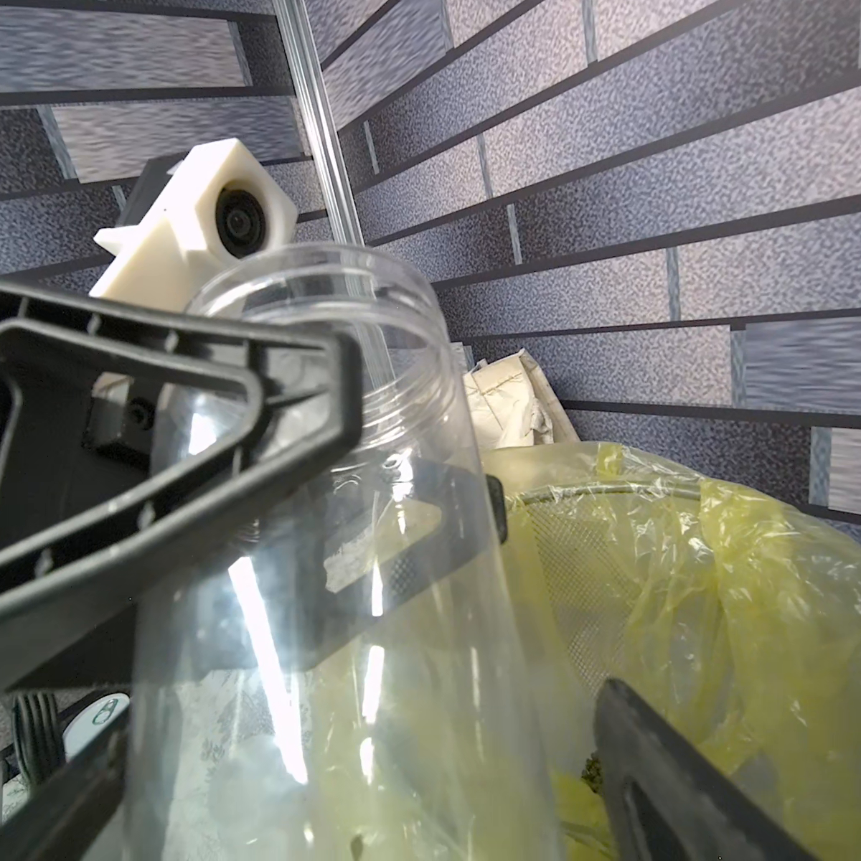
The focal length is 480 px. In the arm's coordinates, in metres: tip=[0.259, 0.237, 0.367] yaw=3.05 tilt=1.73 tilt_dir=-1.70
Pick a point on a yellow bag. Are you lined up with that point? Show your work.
Yellow bag: pixel (681, 587)
Going straight down, the gripper lands at: (382, 709)
Error right in the picture ≈ 0.156 m
Error up in the picture ≈ 0.185 m
Picture right, in the arm's axes = (cos(yaw), sin(yaw)) = (cos(3.05), sin(3.05)) = (-0.996, 0.091)
Picture up, in the arm's axes = (-sin(yaw), cos(yaw)) = (-0.091, -0.996)
Move = error right · picture right + error up · picture up = 0.156 · (-0.996, 0.091) + 0.185 · (-0.091, -0.996) = (-0.172, -0.170) m
New position = tip + move = (0.259, 0.237) + (-0.172, -0.170) = (0.087, 0.067) m
Distance to move = √((-0.172)² + (-0.170)²) = 0.242 m
Lined up (within 0.02 m)? 0.242 ≥ 0.02, so no
